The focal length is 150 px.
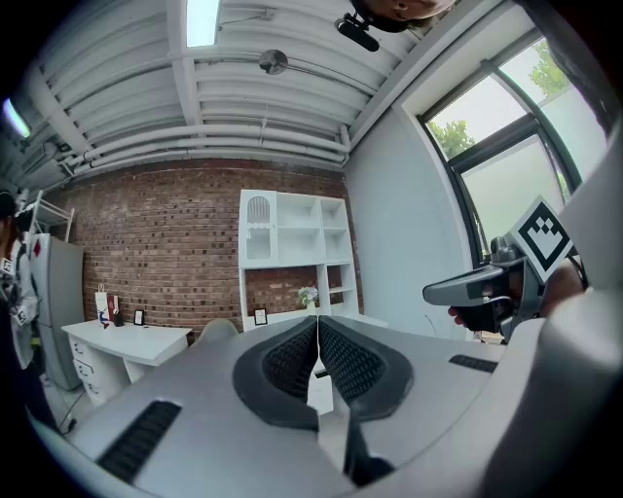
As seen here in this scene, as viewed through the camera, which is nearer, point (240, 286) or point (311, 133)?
point (240, 286)

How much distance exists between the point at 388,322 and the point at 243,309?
141.4 centimetres

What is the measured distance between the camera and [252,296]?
50.87 inches

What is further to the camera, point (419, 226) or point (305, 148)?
point (305, 148)

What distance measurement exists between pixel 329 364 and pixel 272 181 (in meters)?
1.798

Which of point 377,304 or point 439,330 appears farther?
point 377,304

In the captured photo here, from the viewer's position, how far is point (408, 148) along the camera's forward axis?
3.673ft

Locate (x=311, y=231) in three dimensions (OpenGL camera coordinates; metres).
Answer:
(-0.038, 0.122, -1.431)

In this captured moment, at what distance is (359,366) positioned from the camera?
5.9cm

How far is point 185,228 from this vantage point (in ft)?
3.781

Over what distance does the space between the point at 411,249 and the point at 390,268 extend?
0.302 metres

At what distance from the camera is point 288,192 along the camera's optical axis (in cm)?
165.3

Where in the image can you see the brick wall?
(166, 244)

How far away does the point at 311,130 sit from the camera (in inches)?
64.30

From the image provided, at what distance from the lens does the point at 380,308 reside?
1497mm

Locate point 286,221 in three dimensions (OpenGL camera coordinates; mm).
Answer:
(-302, 240, -1496)

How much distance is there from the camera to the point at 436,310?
94.7 cm

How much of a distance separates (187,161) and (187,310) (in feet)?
5.239
